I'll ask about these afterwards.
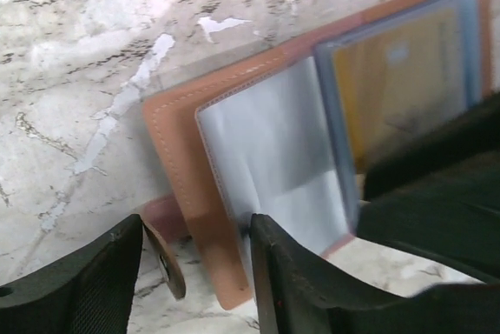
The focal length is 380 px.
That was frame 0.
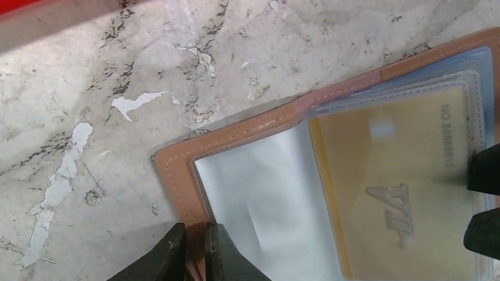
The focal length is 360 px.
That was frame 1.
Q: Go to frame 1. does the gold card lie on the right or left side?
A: right
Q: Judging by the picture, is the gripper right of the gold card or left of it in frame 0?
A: left
